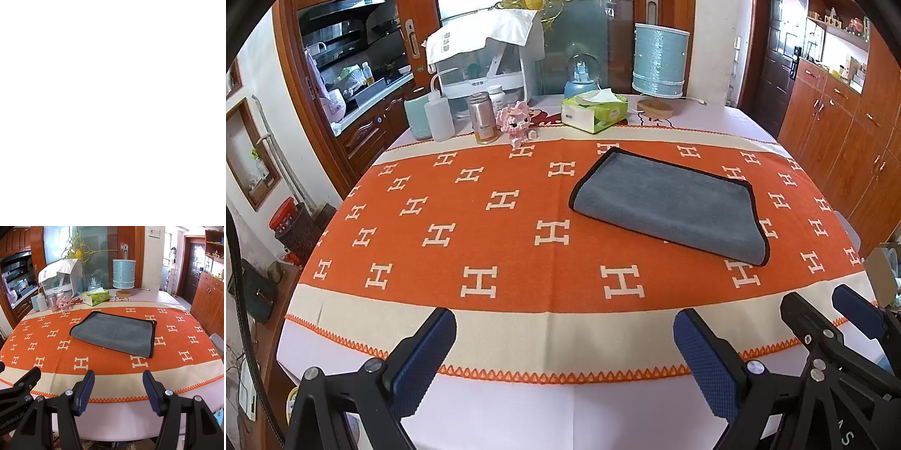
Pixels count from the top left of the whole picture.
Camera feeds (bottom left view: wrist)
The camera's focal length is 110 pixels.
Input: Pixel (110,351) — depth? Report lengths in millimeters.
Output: 331 mm
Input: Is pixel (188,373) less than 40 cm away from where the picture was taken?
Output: Yes
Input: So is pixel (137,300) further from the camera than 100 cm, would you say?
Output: No
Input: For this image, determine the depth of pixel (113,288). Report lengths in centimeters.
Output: 84 cm
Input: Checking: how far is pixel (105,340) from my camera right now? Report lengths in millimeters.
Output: 340 mm
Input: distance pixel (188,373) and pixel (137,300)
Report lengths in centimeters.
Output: 49 cm
